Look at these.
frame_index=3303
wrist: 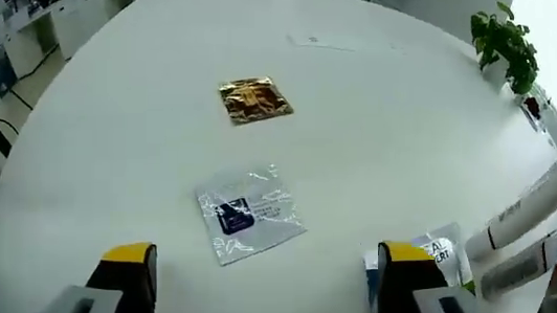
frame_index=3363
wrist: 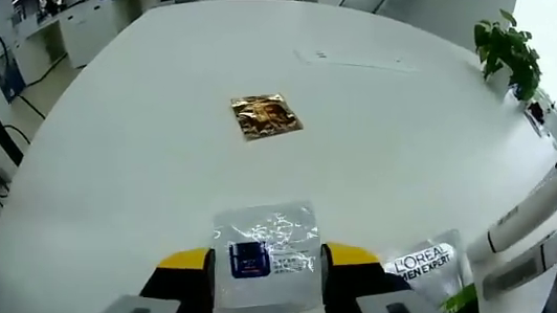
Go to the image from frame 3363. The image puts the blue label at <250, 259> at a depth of ten centimetres.
